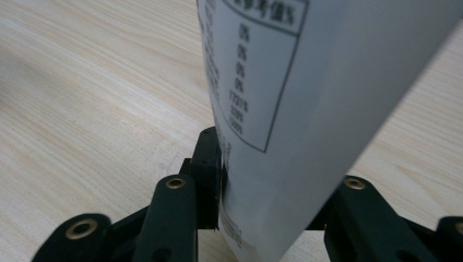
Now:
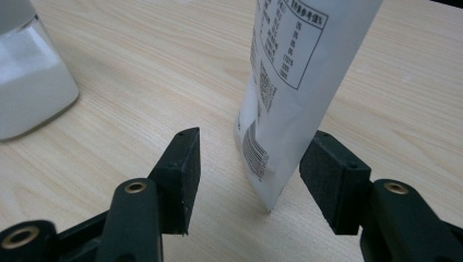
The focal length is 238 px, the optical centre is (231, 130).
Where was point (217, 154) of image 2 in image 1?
hidden
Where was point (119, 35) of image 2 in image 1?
[61, 29]
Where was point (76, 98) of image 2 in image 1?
out of view
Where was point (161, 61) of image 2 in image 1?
[113, 67]
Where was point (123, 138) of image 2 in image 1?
[47, 181]
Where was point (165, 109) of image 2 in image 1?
[111, 137]
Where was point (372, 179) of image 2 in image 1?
hidden
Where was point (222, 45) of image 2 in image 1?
[193, 48]
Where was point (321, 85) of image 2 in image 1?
moved
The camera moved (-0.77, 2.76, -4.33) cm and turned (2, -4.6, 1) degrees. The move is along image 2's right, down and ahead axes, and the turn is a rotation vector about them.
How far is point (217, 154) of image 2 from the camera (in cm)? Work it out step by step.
Same point in image 1: hidden, so can't triangulate
Estimated depth ≈ 17.2 cm
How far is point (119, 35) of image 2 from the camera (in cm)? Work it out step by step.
Same point in image 1: (61, 29)
Lens distortion: small
Corrected for the turn = (61, 29) rotated by (-2, 4.6, -1) degrees = (89, 46)
Disparity in x = 89 − 119 = -30 px
Pixels from centre = 89 − 231 = -142 px
Depth = (focal length × move right − pixels from centre × move ahead) ÷ disparity = (238 × (-0.77) − (-142) × (-4.33)) ÷ (-30) = (-183.26 − 614.86) ÷ (-30) = -798.12 ÷ (-30) = 26.6 cm
